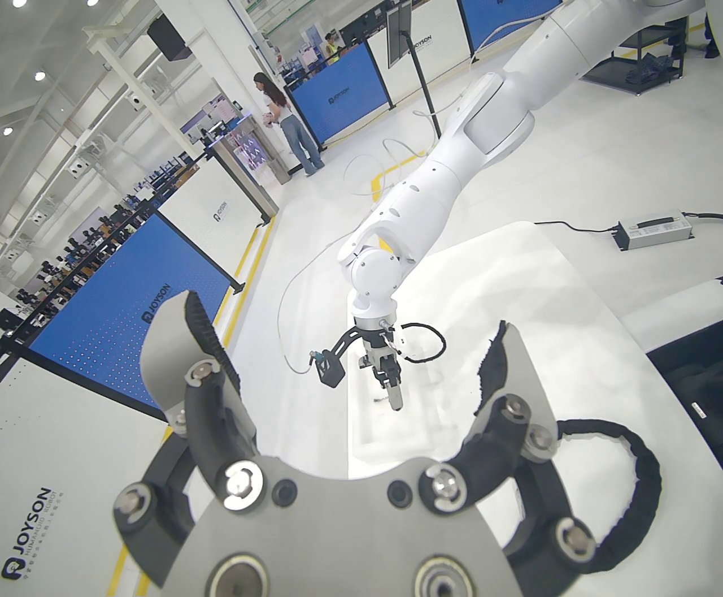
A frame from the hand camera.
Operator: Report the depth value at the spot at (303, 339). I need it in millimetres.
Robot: 1911 millimetres.
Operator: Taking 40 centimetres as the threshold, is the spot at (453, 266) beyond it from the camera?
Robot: Yes.
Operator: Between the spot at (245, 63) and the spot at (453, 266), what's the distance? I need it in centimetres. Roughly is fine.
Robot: 485 centimetres.
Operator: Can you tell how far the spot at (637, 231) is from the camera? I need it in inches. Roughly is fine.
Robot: 44 inches.
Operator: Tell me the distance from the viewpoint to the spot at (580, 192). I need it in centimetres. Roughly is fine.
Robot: 151 centimetres.
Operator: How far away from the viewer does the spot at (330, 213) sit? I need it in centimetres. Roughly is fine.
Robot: 304 centimetres.
